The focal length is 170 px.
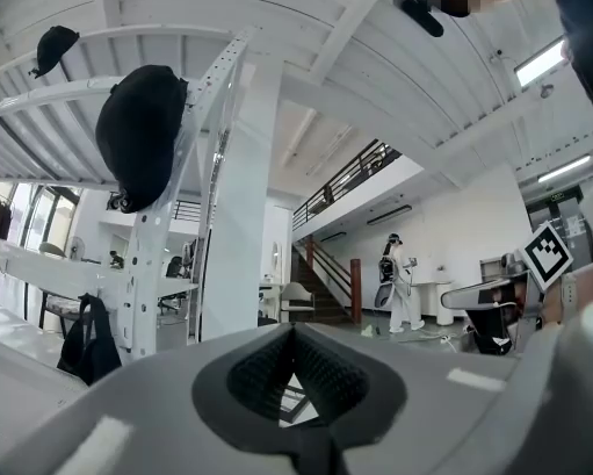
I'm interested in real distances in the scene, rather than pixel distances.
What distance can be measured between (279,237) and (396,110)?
263.9 centimetres

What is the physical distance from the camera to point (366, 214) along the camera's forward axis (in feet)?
13.23

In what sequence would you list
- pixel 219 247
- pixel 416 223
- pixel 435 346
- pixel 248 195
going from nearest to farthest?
pixel 219 247, pixel 248 195, pixel 435 346, pixel 416 223

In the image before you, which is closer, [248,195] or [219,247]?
[219,247]

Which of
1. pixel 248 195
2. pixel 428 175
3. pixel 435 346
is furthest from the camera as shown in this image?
pixel 428 175

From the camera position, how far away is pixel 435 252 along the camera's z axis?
287.2 centimetres

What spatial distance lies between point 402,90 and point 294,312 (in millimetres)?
3305

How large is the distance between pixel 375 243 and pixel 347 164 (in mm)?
2112

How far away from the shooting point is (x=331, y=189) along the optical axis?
15.625 ft

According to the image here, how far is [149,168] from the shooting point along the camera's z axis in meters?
0.18

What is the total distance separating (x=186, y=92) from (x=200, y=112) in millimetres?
52

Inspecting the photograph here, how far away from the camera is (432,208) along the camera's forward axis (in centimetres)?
303.0

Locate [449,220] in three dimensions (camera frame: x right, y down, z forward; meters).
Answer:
(2.927, -0.333, 2.710)

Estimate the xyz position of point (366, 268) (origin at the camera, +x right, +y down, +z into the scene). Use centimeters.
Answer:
(175.7, 79.3, 420.2)

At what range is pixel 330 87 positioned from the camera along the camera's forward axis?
4.397 feet

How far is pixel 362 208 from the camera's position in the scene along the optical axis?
3592 mm

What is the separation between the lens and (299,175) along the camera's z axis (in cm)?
557.7

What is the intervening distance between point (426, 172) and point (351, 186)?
1968 mm

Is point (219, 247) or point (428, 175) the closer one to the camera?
point (219, 247)

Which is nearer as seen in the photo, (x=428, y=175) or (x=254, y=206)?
(x=254, y=206)

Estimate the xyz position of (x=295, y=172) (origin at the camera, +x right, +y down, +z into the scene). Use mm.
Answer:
(-38, -2146, 5548)

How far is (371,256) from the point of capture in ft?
13.55

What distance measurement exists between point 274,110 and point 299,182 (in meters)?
4.90
